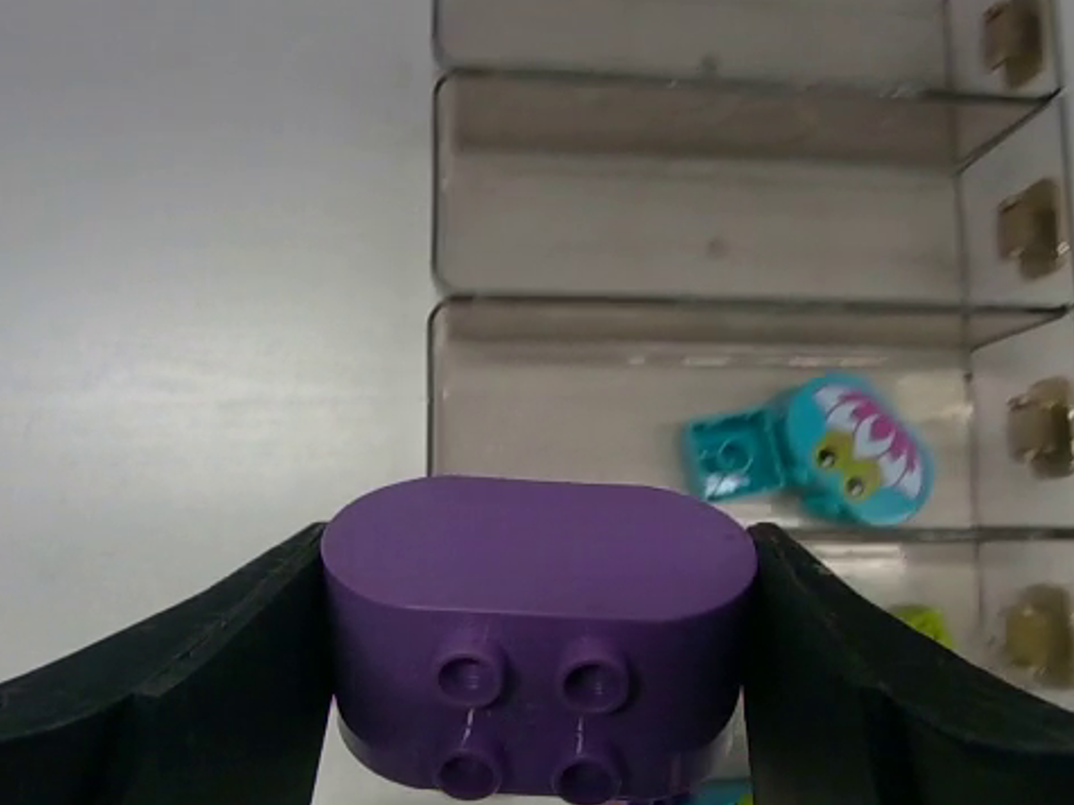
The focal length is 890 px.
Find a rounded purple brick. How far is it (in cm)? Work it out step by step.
Location: (530, 570)
Opposite edges: (332, 631), (743, 653)
Apparent span = √((743 − 332)² + (653 − 631)²) = 412 px
True span ≈ 5.4 cm
Depth = focal length × true span ÷ apparent span = 890 × 5.4 ÷ 412 = 11.7 cm
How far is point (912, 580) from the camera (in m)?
0.36
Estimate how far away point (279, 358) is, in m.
0.34
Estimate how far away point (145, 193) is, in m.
0.34
